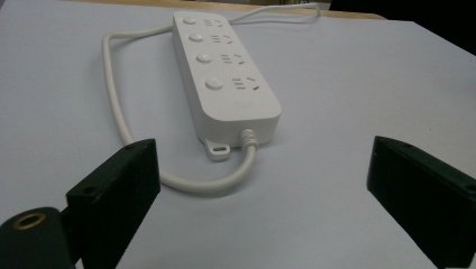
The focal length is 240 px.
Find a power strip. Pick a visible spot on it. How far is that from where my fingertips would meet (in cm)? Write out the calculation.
Where the fingertips would meet: at (258, 150), depth ≈ 11.4 cm
Power strip: at (234, 103), depth ≈ 19.5 cm
Forward = object depth − fingertip depth = 19.5 − 11.4 = 8.1 cm
Right of the fingertips ≈ -1.3 cm
Down from the fingertips ≈ -3.2 cm
Distance = √(forward² + right² + down²) = √(8.1² + (-1.3)² + (-3.2)²) = 8.8 cm
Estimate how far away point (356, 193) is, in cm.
19.4
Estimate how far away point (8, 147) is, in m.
0.166
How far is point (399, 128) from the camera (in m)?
0.274
